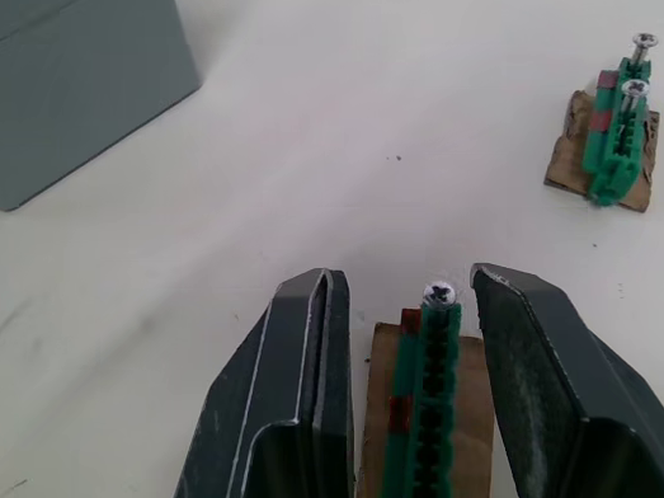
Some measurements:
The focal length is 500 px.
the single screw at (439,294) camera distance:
3.8 inches
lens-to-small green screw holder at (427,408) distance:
3.6 inches
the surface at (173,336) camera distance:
4.6 inches
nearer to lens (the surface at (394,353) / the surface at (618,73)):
the surface at (394,353)
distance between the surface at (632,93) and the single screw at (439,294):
3.2 inches
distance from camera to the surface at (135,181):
5.6 inches
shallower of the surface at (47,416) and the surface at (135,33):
the surface at (47,416)
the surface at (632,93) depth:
5.0 inches
